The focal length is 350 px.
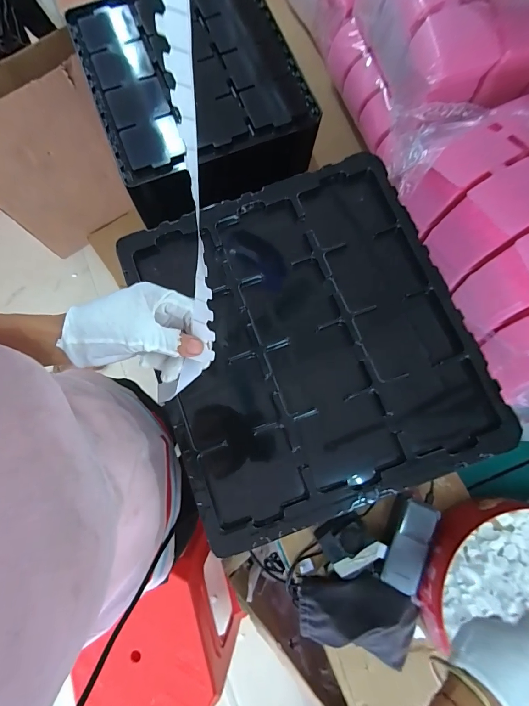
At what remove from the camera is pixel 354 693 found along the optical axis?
0.536m

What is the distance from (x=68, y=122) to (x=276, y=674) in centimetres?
200.8

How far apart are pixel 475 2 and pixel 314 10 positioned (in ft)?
1.252

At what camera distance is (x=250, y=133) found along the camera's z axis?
57.0 cm

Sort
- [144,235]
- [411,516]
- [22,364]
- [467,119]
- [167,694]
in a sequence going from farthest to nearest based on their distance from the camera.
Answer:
[167,694]
[411,516]
[467,119]
[144,235]
[22,364]

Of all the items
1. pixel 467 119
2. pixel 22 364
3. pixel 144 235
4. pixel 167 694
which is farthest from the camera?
pixel 167 694

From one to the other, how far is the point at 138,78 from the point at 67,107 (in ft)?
1.654

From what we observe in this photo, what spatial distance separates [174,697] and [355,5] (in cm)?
139.5

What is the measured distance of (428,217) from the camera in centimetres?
48.9

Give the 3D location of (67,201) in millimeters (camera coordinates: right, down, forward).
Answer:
(-735, -559, 1219)

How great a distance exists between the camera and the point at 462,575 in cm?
55.7

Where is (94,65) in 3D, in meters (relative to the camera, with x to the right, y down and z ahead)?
(-0.298, -0.499, 0.577)

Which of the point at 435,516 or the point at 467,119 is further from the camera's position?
the point at 435,516

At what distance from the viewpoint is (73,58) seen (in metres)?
0.827

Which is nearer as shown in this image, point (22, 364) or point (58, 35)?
point (22, 364)

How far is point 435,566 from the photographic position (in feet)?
1.728

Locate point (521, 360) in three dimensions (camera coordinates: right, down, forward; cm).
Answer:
(29.7, 0.9, 43.1)

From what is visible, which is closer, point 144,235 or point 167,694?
point 144,235

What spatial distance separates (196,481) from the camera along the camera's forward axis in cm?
35.9

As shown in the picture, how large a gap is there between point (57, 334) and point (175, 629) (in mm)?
789

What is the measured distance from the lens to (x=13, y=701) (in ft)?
0.491

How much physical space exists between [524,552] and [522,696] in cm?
31.4

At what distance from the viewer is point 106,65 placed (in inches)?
23.00
